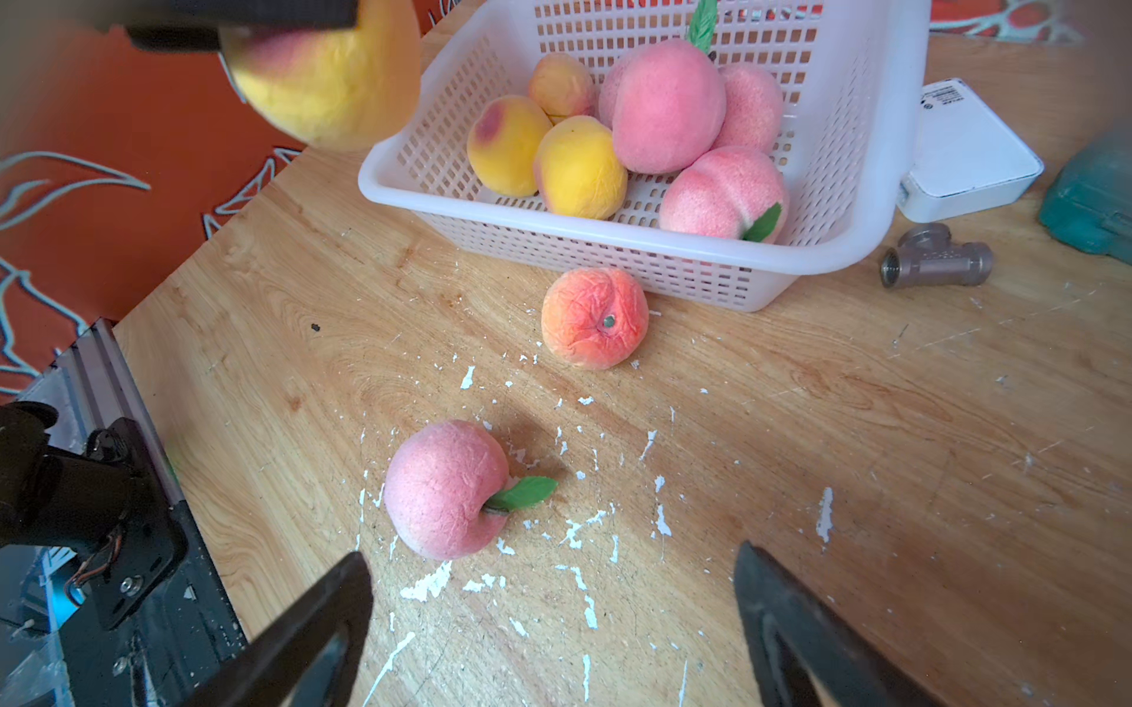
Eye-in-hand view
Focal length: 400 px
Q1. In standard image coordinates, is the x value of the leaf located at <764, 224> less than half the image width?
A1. no

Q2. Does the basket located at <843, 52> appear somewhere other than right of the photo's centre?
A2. no

